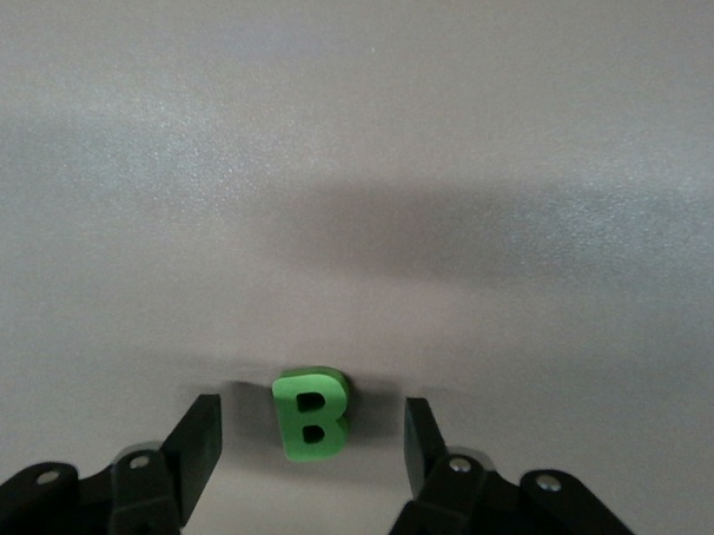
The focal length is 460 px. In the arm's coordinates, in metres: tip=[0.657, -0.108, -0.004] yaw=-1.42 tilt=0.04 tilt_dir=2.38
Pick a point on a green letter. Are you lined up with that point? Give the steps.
Green letter: pixel (309, 394)
Where the gripper would land: (312, 429)
Error right in the picture ≈ 0.000 m
Error up in the picture ≈ 0.014 m
Picture right, in the arm's axes = (cos(yaw), sin(yaw)) = (cos(-1.42), sin(-1.42)) = (0.150, -0.989)
Picture up, in the arm's axes = (-sin(yaw), cos(yaw)) = (0.989, 0.150)
Move = error right × picture right + error up × picture up = 0.000 × (0.150, -0.989) + 0.014 × (0.989, 0.150) = (0.014, 0.002) m
Target = tip + move = (0.657, -0.108) + (0.014, 0.002) = (0.671, -0.106) m
Distance to move = √(0.014² + 0.002²) = 0.014 m
Lined up (within 0.02 m)? 0.014 < 0.02, so yes
